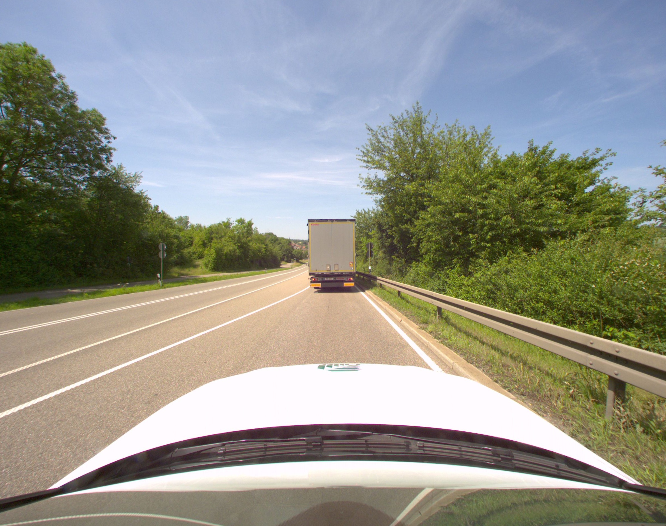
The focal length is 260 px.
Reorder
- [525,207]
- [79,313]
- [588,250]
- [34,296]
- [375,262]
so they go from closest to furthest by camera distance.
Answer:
[588,250], [525,207], [79,313], [34,296], [375,262]

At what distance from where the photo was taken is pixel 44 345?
5.36 meters

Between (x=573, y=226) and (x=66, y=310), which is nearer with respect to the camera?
(x=573, y=226)

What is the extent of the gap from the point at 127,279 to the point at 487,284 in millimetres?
30509

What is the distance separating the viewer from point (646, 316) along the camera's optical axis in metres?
4.32

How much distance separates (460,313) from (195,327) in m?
6.14

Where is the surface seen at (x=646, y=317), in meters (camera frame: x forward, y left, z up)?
(4.31, -5.22, -0.90)

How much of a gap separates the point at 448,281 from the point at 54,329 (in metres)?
12.5

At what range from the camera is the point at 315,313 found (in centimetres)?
833

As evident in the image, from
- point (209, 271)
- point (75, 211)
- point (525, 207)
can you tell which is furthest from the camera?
point (209, 271)

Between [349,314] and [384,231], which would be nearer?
[349,314]

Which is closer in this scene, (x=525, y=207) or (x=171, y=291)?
(x=525, y=207)

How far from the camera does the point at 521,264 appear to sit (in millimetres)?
7064

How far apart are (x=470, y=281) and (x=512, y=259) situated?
5.56 feet

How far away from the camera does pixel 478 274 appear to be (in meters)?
9.35

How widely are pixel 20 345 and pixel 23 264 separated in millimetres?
18835

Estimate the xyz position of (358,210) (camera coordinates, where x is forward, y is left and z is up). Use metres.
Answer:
(39.23, -3.81, 7.66)

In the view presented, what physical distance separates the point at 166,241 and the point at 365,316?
3291 cm

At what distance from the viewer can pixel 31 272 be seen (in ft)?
59.5

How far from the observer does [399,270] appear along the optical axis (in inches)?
760

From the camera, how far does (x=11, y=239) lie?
1740 cm

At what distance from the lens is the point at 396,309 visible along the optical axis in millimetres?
8153

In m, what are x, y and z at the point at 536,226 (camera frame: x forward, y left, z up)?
(8.50, -6.65, 1.17)
